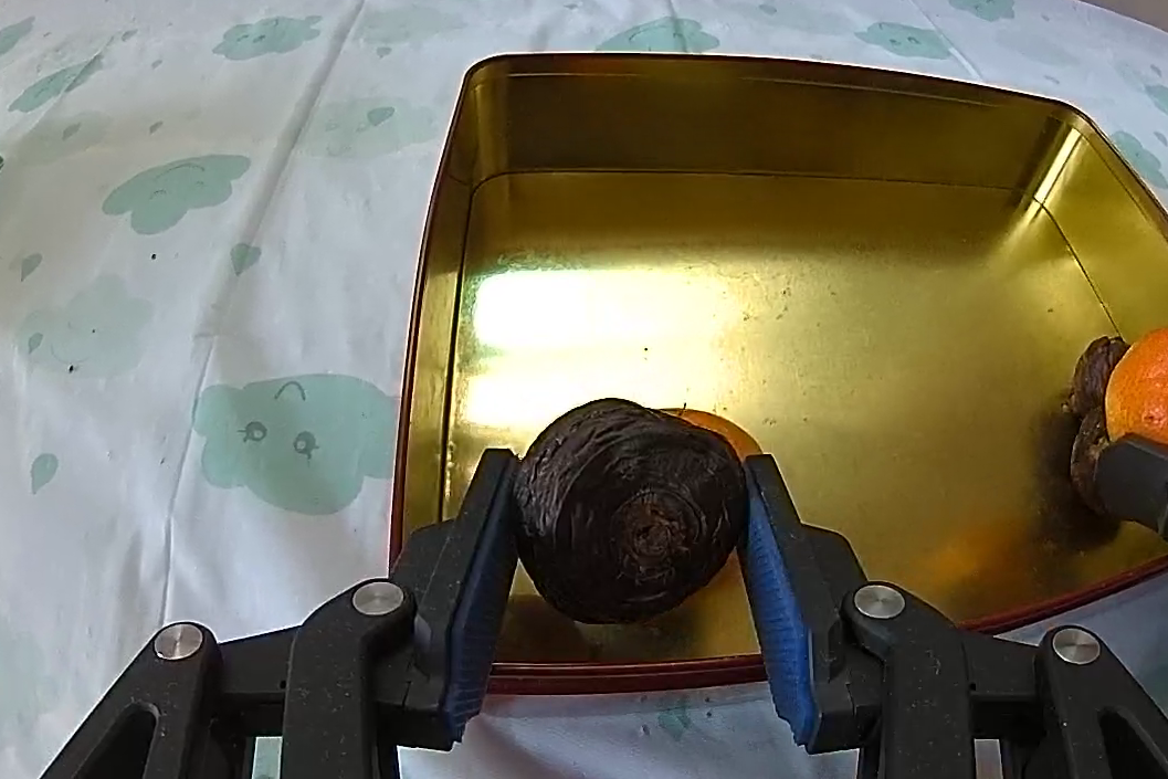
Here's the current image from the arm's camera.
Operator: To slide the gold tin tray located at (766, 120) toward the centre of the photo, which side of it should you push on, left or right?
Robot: Right.
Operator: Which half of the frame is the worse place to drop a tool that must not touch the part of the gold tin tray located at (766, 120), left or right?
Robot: Right.
